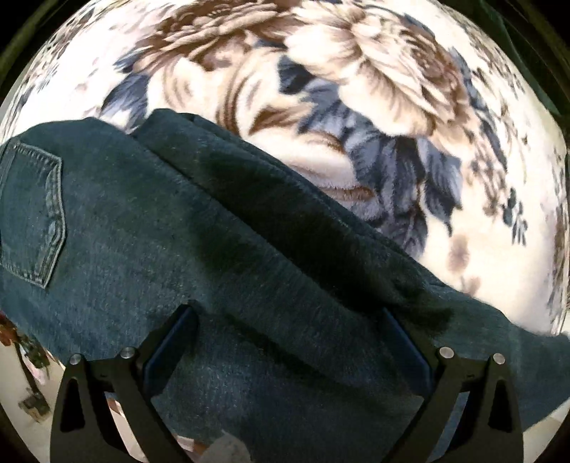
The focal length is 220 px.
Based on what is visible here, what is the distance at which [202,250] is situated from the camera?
98 mm

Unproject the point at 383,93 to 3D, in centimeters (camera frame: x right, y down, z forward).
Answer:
(6.3, -9.6, 10.8)

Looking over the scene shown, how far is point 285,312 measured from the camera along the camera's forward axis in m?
0.10

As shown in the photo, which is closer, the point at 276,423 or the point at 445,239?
the point at 276,423

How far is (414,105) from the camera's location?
109mm

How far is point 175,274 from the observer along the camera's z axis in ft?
0.32

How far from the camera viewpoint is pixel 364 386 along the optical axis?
9.5 centimetres

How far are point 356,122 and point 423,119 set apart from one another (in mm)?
56

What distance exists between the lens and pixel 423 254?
0.360 feet

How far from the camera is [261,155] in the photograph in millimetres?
102

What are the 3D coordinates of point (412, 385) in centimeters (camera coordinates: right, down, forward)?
(5.1, 5.8, 6.4)

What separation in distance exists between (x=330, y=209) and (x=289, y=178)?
23mm

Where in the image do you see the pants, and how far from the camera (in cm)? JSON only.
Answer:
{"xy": [149, 228], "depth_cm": 9.6}

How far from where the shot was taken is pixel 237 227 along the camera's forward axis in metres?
0.10

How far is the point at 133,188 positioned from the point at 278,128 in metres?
0.09
